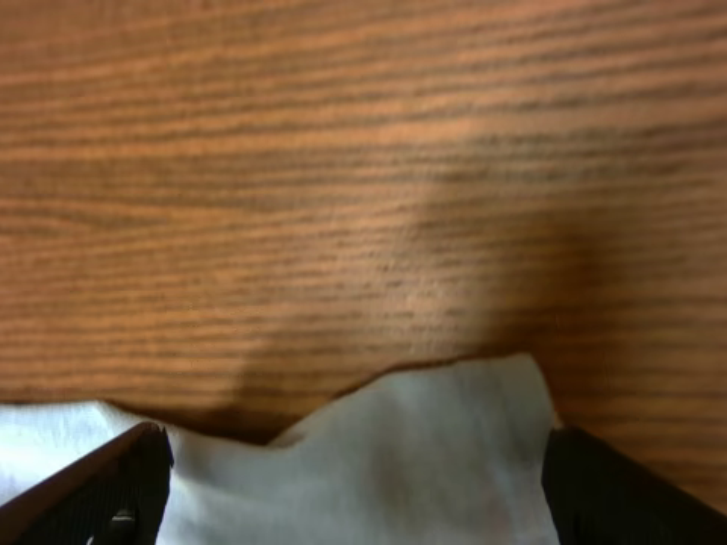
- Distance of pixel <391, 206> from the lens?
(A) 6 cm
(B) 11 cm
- B
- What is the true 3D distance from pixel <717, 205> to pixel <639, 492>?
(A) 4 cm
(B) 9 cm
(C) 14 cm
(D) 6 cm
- D
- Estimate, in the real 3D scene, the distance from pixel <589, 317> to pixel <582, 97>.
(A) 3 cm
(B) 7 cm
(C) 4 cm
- C
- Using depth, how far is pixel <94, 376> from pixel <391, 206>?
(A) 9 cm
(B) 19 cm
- A
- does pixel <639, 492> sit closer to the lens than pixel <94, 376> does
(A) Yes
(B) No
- A
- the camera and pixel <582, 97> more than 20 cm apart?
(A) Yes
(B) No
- B
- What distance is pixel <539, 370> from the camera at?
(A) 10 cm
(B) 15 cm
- A
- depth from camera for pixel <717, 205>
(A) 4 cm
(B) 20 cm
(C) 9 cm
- C
